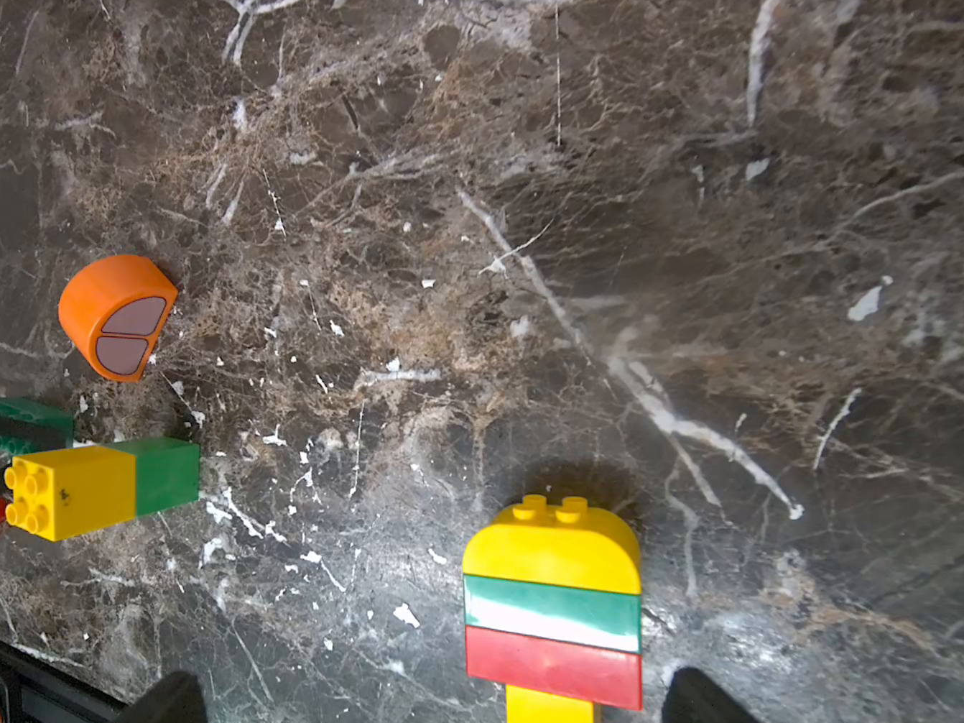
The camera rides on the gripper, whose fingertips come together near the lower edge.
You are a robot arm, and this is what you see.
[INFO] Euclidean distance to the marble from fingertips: 161 millimetres
